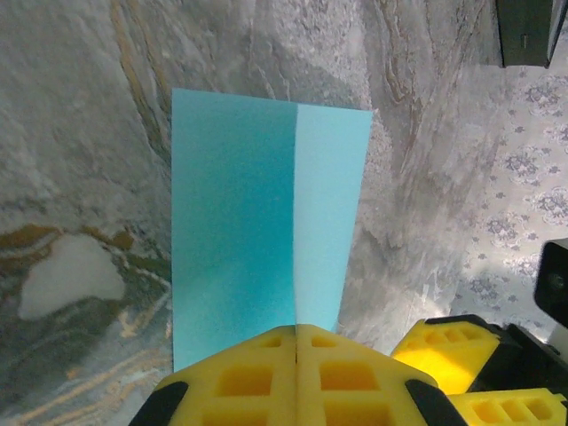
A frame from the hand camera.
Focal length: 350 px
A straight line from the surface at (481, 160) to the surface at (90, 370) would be 18.4 in long.
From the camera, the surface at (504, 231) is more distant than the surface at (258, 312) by 19.2 in.
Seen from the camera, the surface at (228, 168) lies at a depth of 4.0 in.
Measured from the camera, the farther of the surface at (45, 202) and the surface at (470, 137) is the surface at (470, 137).
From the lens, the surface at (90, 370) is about 3.3 in away.
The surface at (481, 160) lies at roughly 17.1 in from the camera.
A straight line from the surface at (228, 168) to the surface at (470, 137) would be 13.0 in long.
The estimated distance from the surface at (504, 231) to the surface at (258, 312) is 24.8 in.
